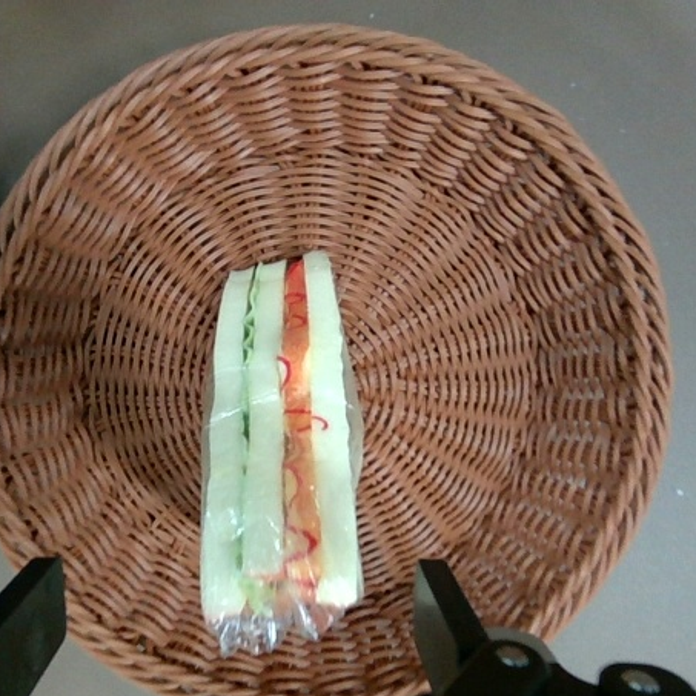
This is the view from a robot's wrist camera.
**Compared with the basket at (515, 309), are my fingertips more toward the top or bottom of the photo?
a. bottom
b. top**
a. bottom

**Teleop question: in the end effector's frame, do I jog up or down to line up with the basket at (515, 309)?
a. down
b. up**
b. up

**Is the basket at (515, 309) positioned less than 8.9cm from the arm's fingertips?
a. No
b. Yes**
a. No

